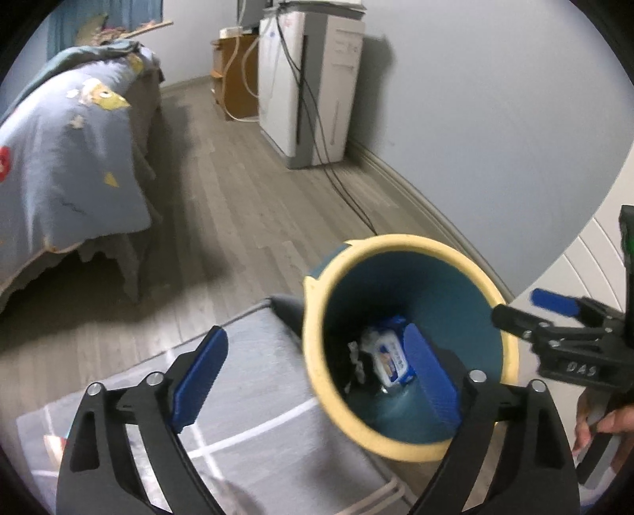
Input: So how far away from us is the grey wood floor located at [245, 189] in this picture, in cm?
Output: Maybe 74.7 cm.
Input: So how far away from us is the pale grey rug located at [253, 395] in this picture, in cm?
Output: Maybe 19.8 cm.
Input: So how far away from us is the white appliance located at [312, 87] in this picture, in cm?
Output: Maybe 61.2 cm.
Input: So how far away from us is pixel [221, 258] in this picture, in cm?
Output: Maybe 57.4 cm.
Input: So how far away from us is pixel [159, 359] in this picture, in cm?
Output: Maybe 20.2 cm.
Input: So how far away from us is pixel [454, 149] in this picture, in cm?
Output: Maybe 52.6 cm.
